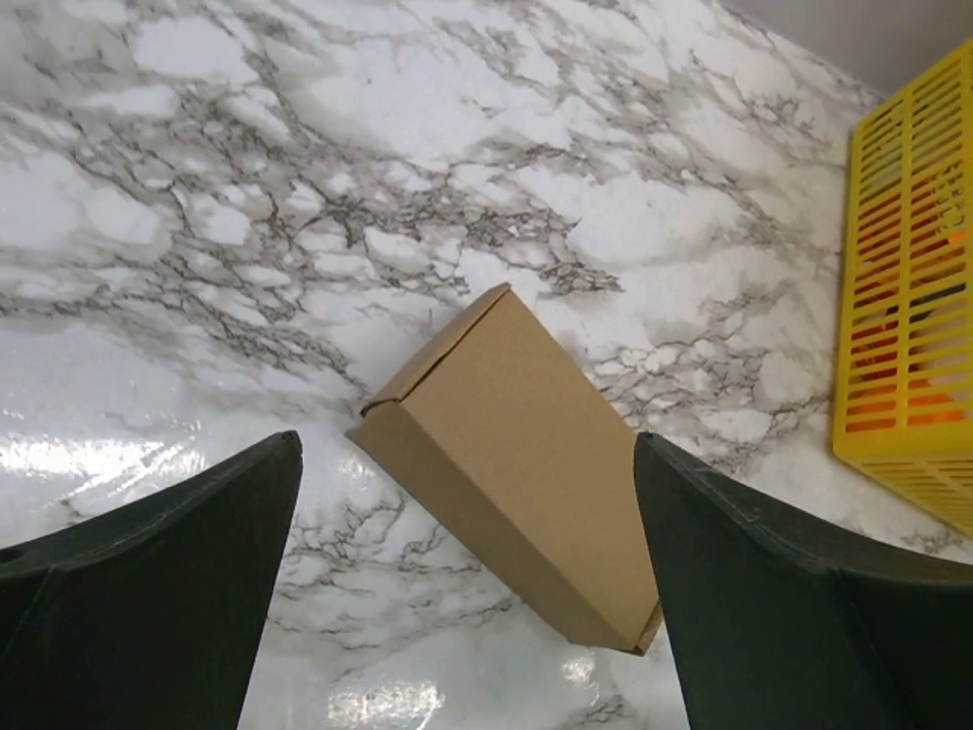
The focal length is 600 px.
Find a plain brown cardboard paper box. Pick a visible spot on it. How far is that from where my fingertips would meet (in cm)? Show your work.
Where the fingertips would meet: pixel (464, 447), depth ≈ 14.9 cm
Plain brown cardboard paper box: pixel (491, 426), depth ≈ 28.2 cm
Ahead = object depth − fingertip depth = 28.2 − 14.9 = 13.3 cm
Right of the fingertips ≈ 0.7 cm
Down from the fingertips ≈ 0.7 cm
Distance = √(ahead² + right² + down²) = √(13.3² + 0.7² + 0.7²) = 13.3 cm
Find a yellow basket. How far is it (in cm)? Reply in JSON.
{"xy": [903, 406], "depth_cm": 43.5}
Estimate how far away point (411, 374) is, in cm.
27.3
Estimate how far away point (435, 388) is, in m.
0.270
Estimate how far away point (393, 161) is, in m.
0.354
